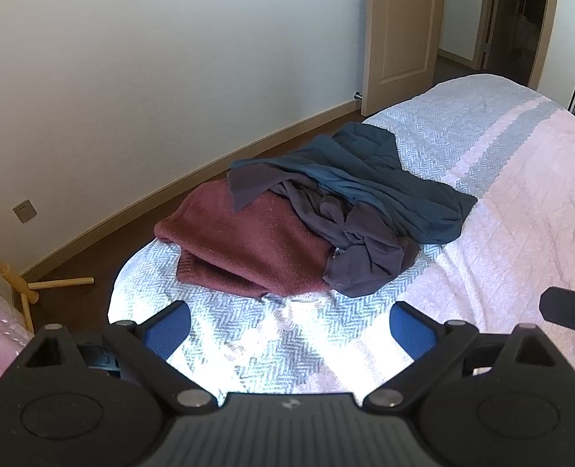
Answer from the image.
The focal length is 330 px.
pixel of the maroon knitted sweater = (x=248, y=244)
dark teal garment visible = Yes.
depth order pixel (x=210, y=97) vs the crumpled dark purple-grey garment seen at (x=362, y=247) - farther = Pixel (x=210, y=97).
